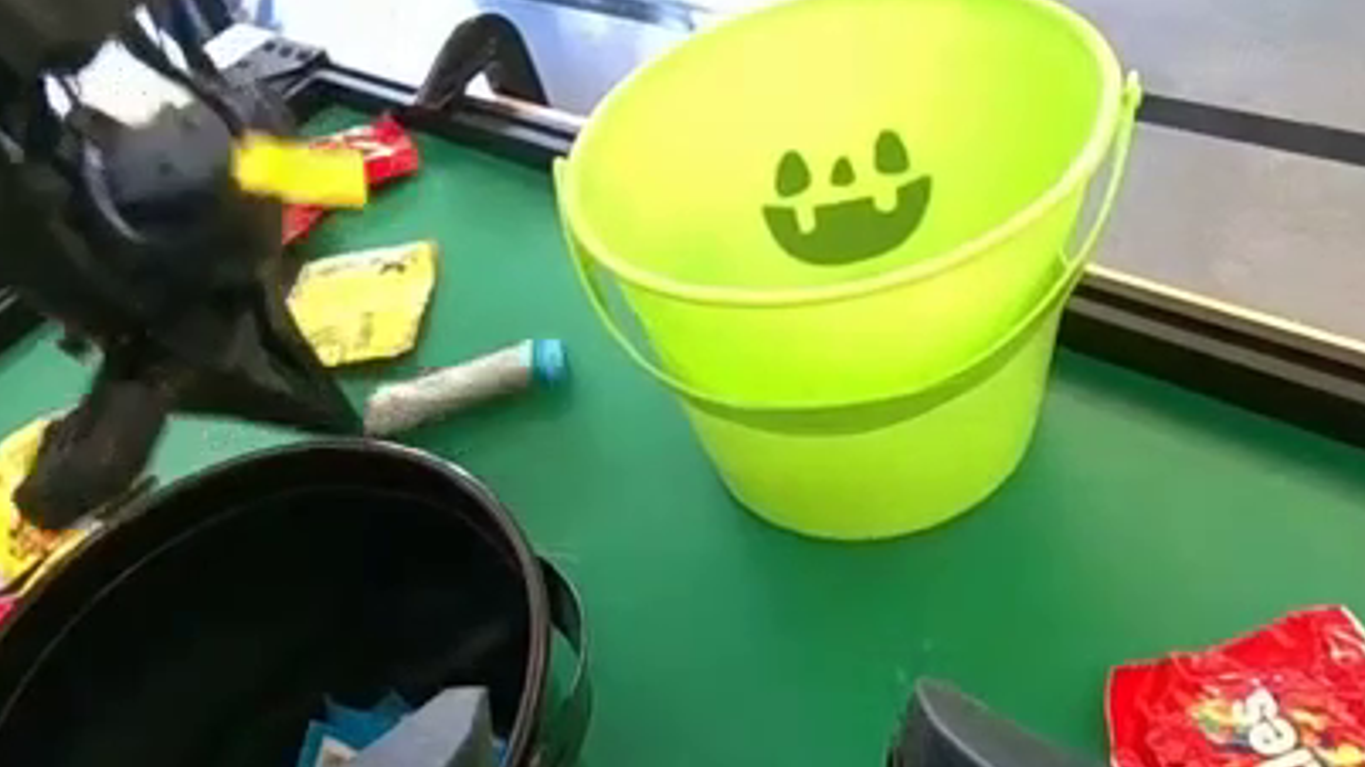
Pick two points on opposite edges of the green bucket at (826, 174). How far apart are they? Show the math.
True span: about 13.9 cm
Opposite edges: (675, 388), (1111, 54)
Span in the image = sqrt((1111 - 675)^2 + (388 - 54)^2) = 549 px
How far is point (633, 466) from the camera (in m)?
0.40
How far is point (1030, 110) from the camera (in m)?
0.32
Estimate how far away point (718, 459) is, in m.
0.35
